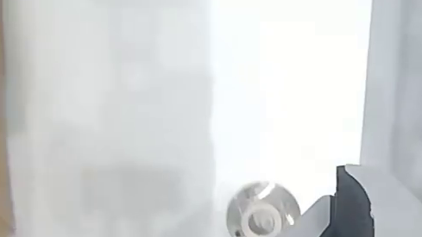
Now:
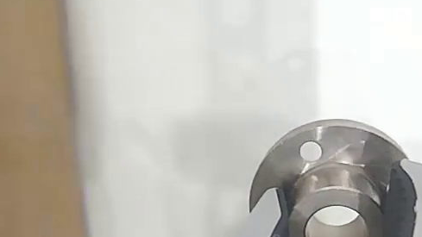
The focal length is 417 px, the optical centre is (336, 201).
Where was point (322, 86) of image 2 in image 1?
[213, 60]
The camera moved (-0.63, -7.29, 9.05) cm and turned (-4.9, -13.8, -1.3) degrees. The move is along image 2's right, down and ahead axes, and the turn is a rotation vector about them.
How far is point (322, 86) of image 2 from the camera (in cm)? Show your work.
Same point in image 1: (213, 60)
Lens distortion: small
With the camera's turn undone = (213, 60) rotated by (4.9, 13.8, 1.3) degrees = (318, 24)
Shift in y = 24 − 86 = -62 px
Pixels from centre = 24 − 201 = -177 px
Depth = (focal length × move down − pixels from centre × move ahead) / shift = (417 × (-7.29) − (-177) × 9.05) / (-62) = (-3039.93 − (-1601.85)) / (-62) = -1438.08 / (-62) = 23.2 cm
